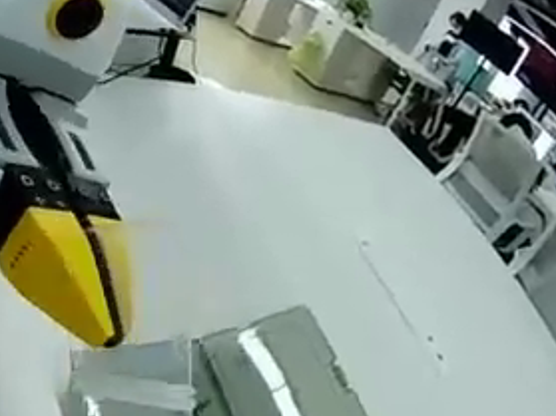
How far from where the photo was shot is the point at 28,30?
142 mm

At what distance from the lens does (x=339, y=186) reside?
2.814 ft

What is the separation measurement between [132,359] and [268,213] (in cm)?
53.2

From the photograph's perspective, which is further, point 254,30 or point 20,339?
point 254,30

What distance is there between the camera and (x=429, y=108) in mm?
4348

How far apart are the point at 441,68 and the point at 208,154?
4291 mm

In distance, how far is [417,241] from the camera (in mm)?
851

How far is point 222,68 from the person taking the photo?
338.0 cm

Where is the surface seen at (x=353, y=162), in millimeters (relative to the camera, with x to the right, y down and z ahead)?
(184, -111, 1000)

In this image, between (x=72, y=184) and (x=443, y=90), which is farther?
(x=443, y=90)

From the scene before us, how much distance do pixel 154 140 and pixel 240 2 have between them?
478.2cm

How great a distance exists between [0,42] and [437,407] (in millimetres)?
617

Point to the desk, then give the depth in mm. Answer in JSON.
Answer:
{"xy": [455, 385], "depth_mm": 574}

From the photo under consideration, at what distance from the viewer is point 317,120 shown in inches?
43.59

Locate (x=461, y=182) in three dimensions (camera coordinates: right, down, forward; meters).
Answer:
(1.052, -0.175, 2.235)

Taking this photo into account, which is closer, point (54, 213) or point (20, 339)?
point (54, 213)

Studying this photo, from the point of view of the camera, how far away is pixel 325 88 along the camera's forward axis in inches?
168.89

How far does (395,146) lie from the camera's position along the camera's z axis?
1.293 meters
